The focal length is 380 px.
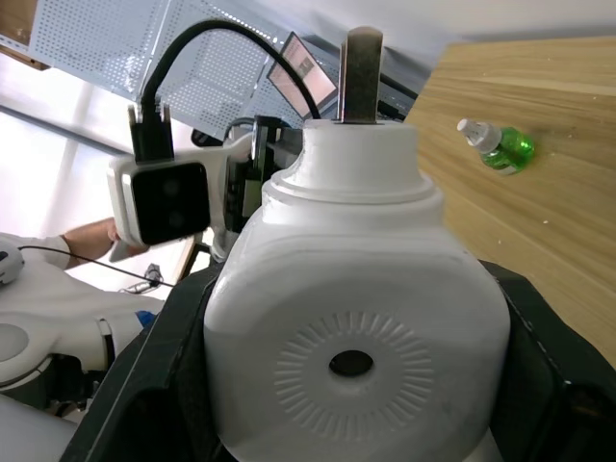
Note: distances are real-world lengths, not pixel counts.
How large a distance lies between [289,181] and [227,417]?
48 millimetres

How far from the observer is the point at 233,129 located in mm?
253

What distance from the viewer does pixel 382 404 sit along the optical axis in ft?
0.24

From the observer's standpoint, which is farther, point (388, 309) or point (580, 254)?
point (580, 254)

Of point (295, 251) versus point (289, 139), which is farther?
point (289, 139)

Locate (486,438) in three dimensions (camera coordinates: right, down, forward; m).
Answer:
(0.037, 0.042, 0.076)

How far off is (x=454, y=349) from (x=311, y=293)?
29mm

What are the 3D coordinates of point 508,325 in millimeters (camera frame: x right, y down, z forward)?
(37, 17, 69)

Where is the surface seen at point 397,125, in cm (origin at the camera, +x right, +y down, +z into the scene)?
(1.7, -2.0, 6.9)

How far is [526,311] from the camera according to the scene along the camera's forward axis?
7.0 centimetres

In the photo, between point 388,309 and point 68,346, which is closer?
point 388,309

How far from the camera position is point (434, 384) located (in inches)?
2.77

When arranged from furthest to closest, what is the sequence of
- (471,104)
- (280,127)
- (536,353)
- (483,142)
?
1. (471,104)
2. (483,142)
3. (280,127)
4. (536,353)

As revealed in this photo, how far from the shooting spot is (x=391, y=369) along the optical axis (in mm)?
70

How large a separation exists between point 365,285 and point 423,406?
0.03 meters

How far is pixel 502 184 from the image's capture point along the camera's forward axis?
427mm

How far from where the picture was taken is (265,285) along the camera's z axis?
0.212 ft

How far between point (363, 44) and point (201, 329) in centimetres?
6.2

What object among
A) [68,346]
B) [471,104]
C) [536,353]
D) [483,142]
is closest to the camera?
[536,353]

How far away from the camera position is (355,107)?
0.07 meters

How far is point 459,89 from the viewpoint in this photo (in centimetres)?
57.4

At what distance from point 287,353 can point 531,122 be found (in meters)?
0.46
